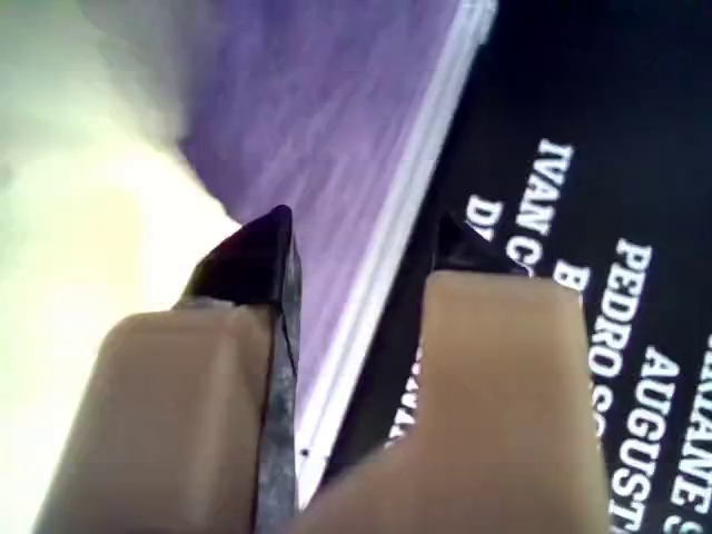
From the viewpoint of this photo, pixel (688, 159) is 50.4 centimetres away.
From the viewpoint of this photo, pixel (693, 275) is 48.4 centimetres away.
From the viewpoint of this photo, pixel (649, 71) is 52.4 centimetres away.
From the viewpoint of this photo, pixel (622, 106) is 51.9 centimetres away.
